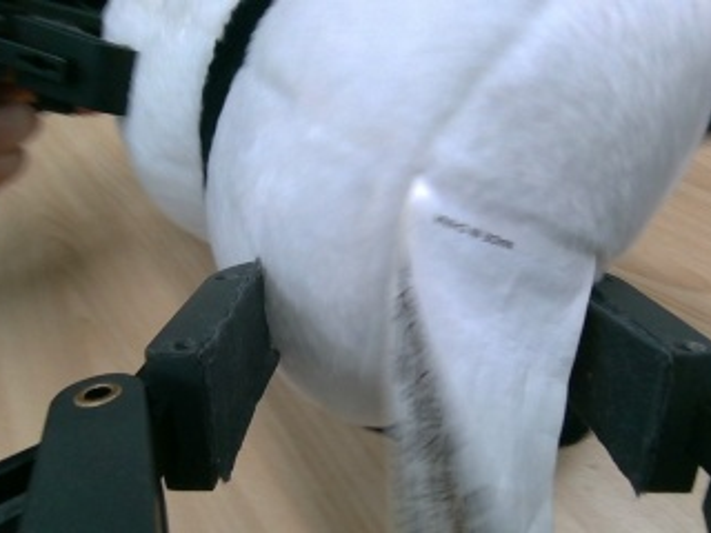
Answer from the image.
What's the range from the camera to the spot at pixel (3,167)? Roughly is fine.
Answer: 23 cm
Now find how far the spot at pixel (518,456) is from the spot at pixel (556,107). Roughly is fine.
Answer: 5 cm
When you look at this picture and think about how far things are from the camera, which would you say is nearer, the spot at pixel (136,92) or the spot at pixel (556,107)?
Answer: the spot at pixel (556,107)
What's the range from the camera to the spot at pixel (529,169)? Roughly is fine.
Answer: 7 cm
The spot at pixel (529,169) to the spot at pixel (136,92), how far? Roughly is fine.
Answer: 15 cm
